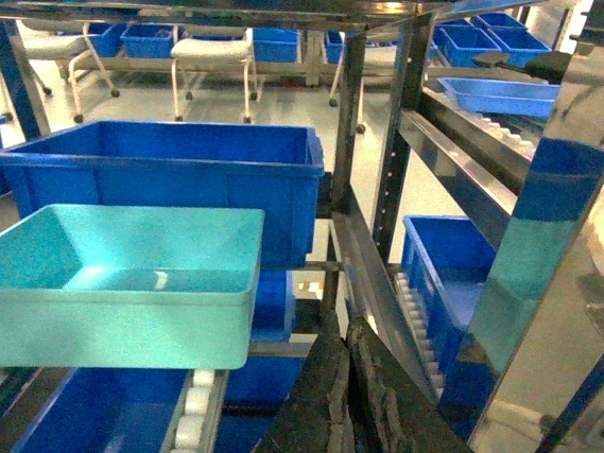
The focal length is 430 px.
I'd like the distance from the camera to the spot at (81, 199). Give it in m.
From the lens, the spot at (81, 199) is about 0.654 metres away.

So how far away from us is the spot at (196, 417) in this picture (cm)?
Relative to the camera, the spot at (196, 417) sits at a depth of 41.6 centimetres.

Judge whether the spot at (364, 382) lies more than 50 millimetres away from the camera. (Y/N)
Y

